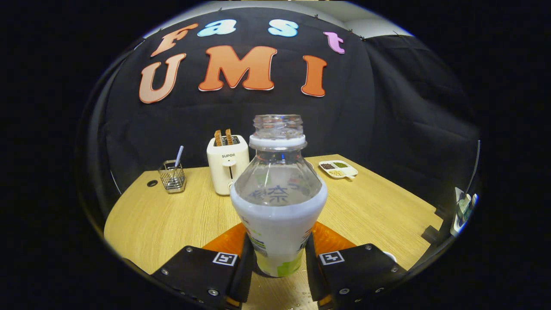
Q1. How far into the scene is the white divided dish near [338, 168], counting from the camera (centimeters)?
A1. ~56.0 cm

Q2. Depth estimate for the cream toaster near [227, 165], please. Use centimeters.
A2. ~34.1 cm

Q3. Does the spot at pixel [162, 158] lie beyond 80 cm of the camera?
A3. nope

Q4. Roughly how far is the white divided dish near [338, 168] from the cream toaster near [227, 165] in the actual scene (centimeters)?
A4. ~44.1 cm

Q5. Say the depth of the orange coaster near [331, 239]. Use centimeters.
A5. ~9.2 cm

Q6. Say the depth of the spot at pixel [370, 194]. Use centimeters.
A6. ~39.6 cm

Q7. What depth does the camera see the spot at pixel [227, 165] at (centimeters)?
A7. ~34.1 cm

